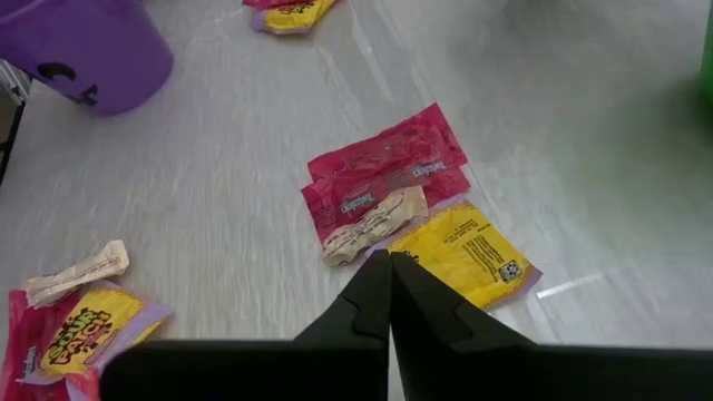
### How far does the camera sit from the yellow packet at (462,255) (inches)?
8.7 in

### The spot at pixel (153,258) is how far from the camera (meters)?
0.281 m

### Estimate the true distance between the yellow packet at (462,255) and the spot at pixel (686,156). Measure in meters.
0.156 m

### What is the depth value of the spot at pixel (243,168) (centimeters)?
30.3 cm

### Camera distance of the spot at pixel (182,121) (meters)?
0.347 m

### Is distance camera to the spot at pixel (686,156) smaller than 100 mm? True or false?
false

